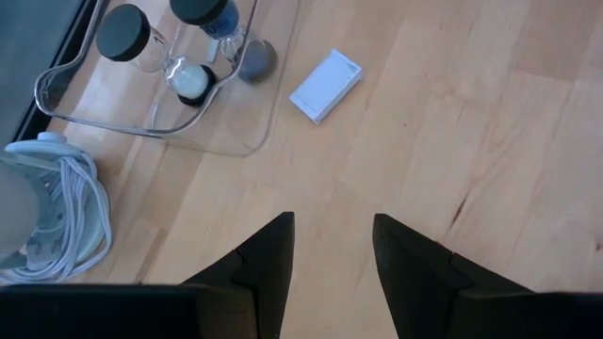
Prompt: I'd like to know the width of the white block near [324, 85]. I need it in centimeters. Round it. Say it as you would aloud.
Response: four centimetres

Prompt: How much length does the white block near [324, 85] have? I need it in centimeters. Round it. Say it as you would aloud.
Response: six centimetres

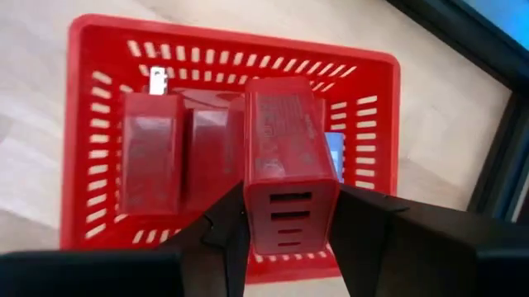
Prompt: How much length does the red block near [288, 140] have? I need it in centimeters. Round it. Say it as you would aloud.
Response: seven centimetres

